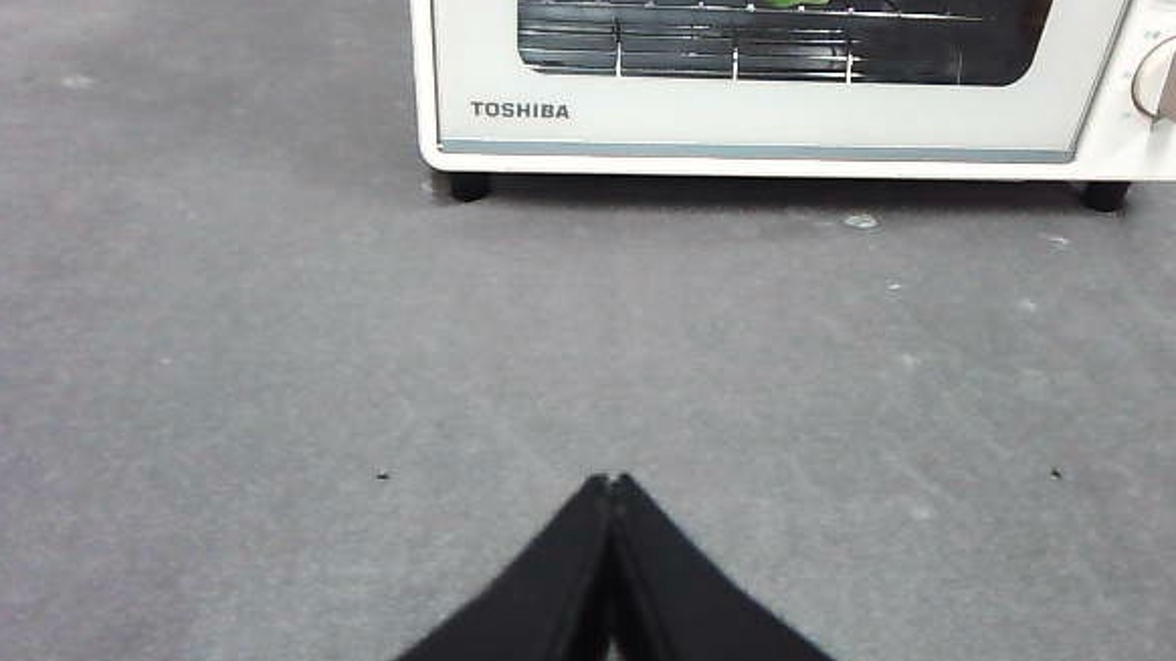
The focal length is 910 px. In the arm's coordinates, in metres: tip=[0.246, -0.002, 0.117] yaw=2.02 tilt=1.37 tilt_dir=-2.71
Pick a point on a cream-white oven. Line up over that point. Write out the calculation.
Cream-white oven: pixel (1009, 7)
Spot straight below the gripper: below the picture
Error right in the picture ≈ 0.167 m
Error up in the picture ≈ 0.309 m
Picture right, in the arm's axes = (cos(yaw), sin(yaw)) = (cos(2.02), sin(2.02)) = (-0.434, 0.901)
Picture up, in the arm's axes = (-sin(yaw), cos(yaw)) = (-0.901, -0.434)
Move = error right · picture right + error up · picture up = 0.167 · (-0.434, 0.901) + 0.309 · (-0.901, -0.434) = (-0.351, 0.016) m
Goal = tip + move = (0.246, -0.002) + (-0.351, 0.016) = (-0.105, 0.014) m
Distance to move = √((-0.351)² + 0.016²) = 0.351 m
Lined up to begin with (within 0.02 m)? 0.351 ≥ 0.02, so no
